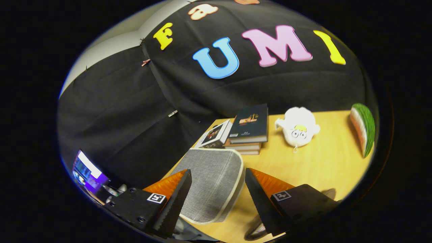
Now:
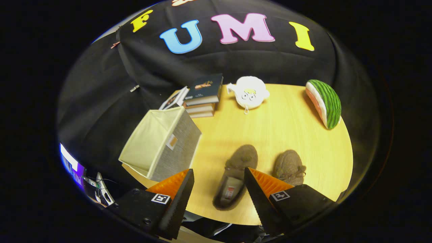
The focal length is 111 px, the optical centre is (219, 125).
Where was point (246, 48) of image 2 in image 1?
[285, 70]
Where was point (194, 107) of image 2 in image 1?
[239, 145]
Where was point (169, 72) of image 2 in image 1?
[209, 99]
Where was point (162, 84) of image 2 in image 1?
[202, 111]
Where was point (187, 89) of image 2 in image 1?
[230, 123]
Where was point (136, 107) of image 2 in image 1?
[175, 134]
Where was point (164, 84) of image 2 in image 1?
[203, 111]
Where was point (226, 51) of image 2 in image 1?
[267, 75]
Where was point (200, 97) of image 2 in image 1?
[247, 135]
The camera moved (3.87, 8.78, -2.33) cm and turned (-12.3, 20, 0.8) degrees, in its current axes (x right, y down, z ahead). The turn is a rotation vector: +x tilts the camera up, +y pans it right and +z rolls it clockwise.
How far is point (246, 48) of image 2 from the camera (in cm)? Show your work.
In image 1: (285, 70)
Lens distortion: too large to triangulate
Depth by eye ≈ 52.1 cm
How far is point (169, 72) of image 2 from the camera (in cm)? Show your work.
In image 1: (209, 99)
Lens distortion: too large to triangulate
Depth by eye ≈ 75.6 cm
